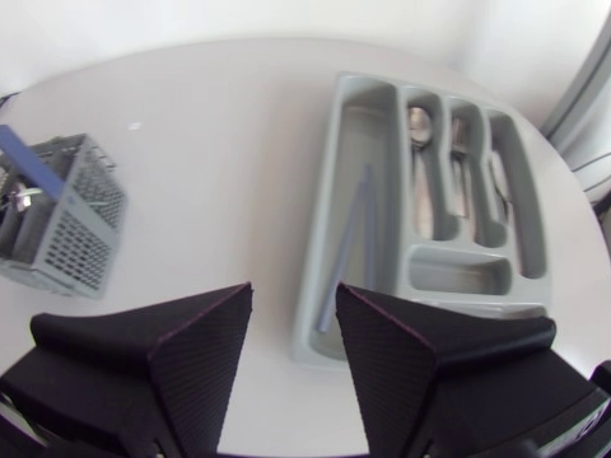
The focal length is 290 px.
(1) How far away from the viewer does the spot at <345, 88> sit in cm? Reply in plain English.
Solution: 35.4 centimeters, roughly.
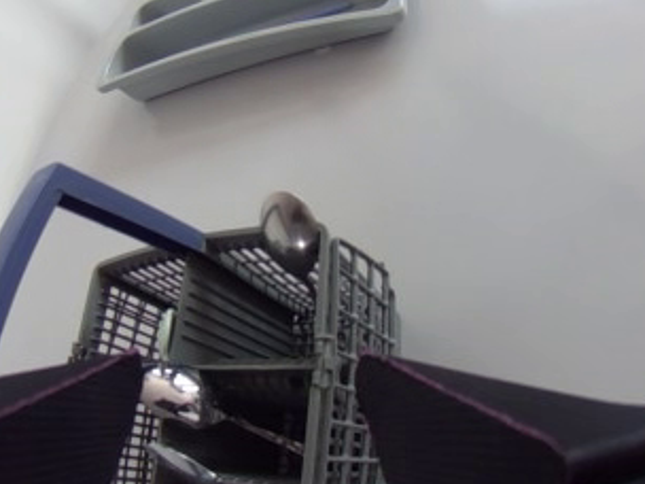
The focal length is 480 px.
(2) How far away from the viewer does the spot at <223, 448> sit in cm? Reply in plain English.
Solution: 21.3 centimeters, roughly.
